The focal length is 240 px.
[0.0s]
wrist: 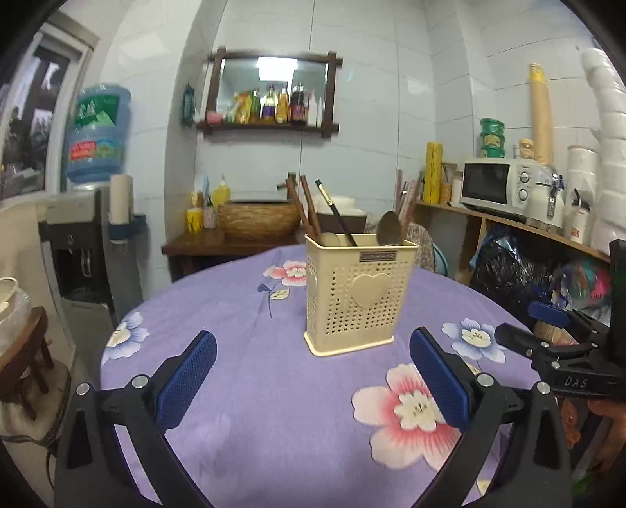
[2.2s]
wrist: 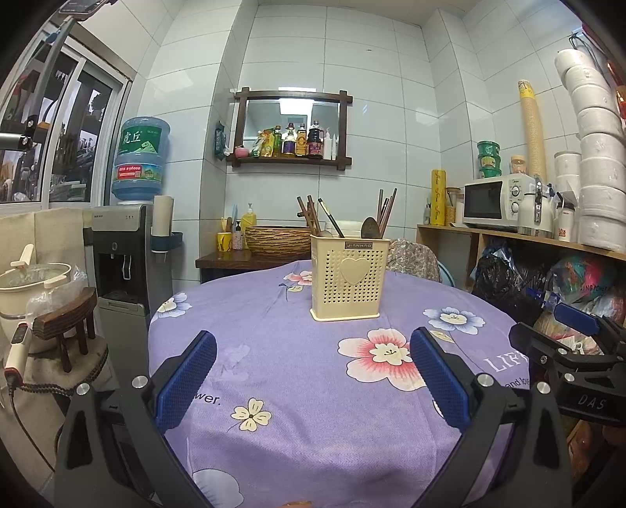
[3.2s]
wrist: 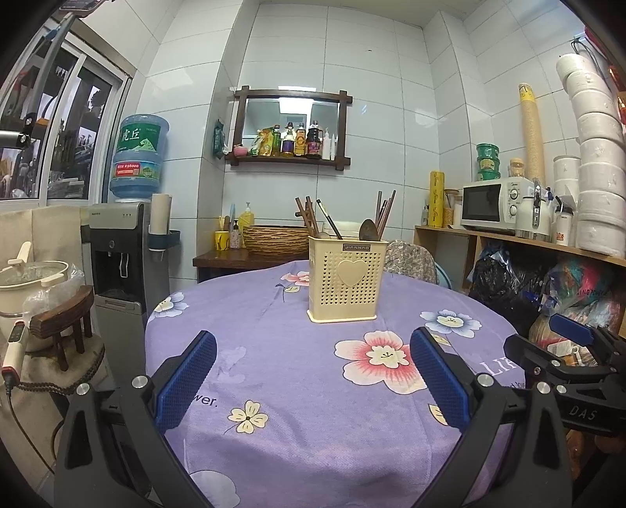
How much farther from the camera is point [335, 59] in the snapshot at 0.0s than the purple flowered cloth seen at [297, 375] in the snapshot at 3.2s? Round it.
30 inches
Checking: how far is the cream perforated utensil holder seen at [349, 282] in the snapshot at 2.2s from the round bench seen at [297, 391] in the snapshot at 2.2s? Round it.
9 inches
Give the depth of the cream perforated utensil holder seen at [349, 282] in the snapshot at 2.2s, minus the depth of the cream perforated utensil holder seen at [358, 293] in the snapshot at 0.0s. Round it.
6 inches
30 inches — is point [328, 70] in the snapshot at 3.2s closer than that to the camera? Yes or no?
No
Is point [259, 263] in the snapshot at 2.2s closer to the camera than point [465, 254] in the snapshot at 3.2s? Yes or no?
Yes
